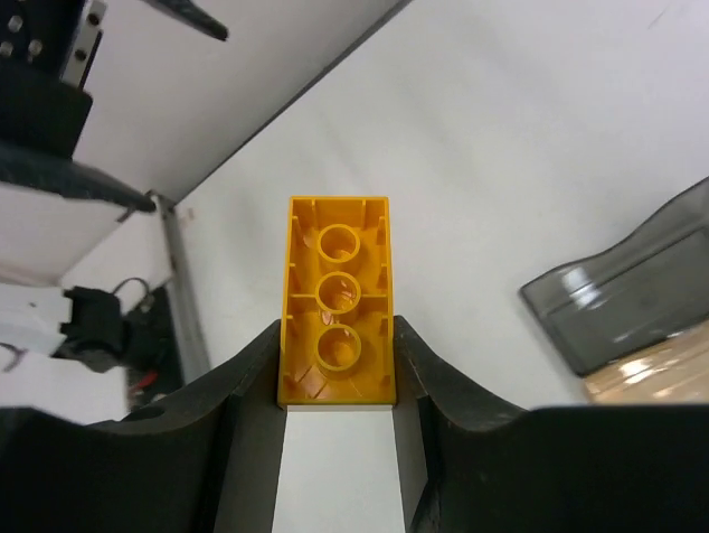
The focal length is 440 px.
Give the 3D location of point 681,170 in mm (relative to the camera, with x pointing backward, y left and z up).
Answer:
(-368, -276, 81)

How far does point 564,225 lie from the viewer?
402 mm

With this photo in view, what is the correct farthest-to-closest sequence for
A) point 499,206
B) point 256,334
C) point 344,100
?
point 344,100 → point 256,334 → point 499,206

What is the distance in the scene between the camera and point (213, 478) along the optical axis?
66 millimetres

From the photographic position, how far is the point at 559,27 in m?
0.480

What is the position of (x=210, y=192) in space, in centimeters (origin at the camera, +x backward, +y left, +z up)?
(-71.5, 23.2, 12.0)

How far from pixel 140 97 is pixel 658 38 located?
67.2cm

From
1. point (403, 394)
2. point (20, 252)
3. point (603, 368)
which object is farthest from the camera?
point (20, 252)

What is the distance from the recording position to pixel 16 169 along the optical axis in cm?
20.2

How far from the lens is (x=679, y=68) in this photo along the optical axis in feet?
1.304

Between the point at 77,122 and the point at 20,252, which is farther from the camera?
the point at 20,252

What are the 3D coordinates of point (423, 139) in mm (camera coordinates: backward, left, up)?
(-524, -81, 150)

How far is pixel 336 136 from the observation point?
60.5cm

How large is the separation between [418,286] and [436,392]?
1.238 feet

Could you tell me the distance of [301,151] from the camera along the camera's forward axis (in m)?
0.632

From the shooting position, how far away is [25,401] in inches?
30.83

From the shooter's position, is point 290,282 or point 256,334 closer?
point 290,282

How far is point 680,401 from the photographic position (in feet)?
1.070

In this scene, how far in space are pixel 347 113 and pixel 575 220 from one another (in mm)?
343

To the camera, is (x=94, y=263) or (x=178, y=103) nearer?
(x=178, y=103)

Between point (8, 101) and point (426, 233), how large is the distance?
0.361 metres

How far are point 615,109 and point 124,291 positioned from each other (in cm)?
73.4

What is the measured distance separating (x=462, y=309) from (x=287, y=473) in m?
0.249
